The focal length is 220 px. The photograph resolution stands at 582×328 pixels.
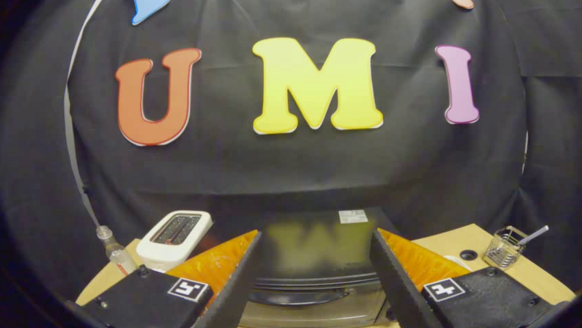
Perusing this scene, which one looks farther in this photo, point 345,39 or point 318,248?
point 345,39

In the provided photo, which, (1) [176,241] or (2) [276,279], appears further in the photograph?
(1) [176,241]

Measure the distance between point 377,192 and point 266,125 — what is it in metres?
0.37

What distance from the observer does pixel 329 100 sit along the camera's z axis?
550mm

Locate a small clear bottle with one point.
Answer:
(115, 251)

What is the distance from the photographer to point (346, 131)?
1.838 ft

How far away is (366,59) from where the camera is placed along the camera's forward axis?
1.725 feet

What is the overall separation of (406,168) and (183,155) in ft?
2.06

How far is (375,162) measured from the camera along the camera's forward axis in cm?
56.7

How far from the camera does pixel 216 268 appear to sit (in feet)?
0.32

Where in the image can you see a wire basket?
[504, 248]

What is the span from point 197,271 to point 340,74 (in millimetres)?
587

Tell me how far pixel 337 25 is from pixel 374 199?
1.936ft

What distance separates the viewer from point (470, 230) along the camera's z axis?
0.49 meters

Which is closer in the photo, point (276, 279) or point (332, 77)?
point (276, 279)

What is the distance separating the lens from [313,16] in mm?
498

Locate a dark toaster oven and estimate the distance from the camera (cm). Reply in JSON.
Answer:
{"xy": [314, 268], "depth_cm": 25.1}

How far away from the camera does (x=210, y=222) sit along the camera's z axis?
465mm

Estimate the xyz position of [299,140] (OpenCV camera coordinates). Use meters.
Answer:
(0.021, -0.068, 0.565)

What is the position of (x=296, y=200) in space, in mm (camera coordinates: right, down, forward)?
(13, 111, 582)

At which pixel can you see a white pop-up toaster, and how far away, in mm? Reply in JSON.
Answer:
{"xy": [175, 237], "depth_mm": 378}
